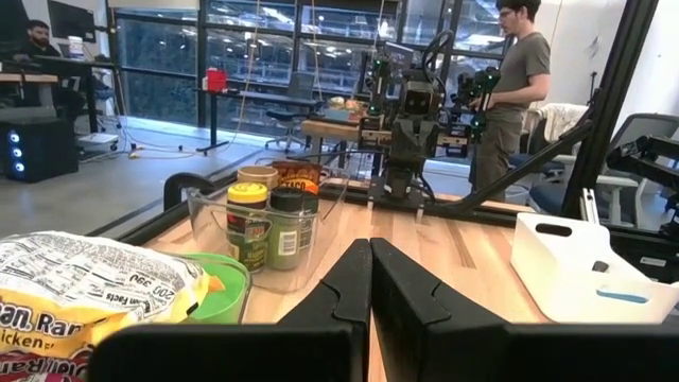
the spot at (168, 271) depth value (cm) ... 22.1
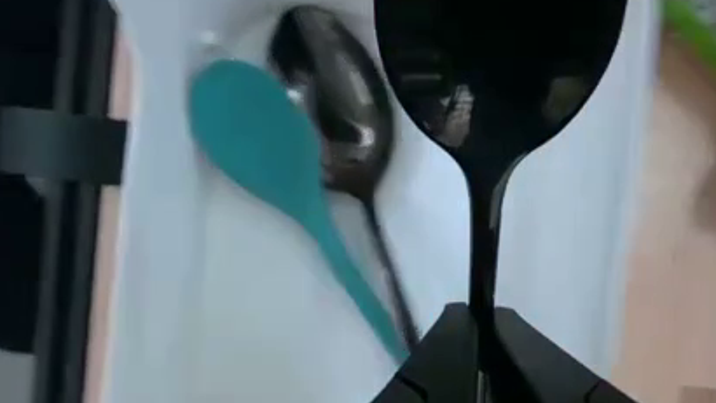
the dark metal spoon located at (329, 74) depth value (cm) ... 20.7
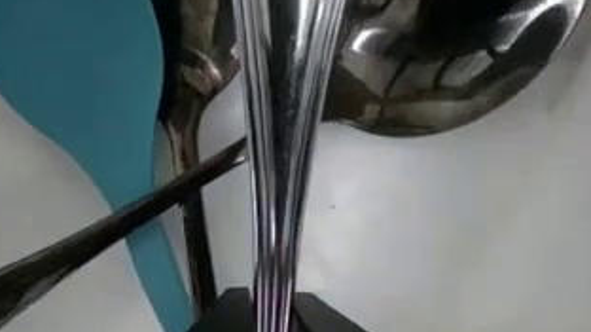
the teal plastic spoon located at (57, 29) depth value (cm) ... 11.1
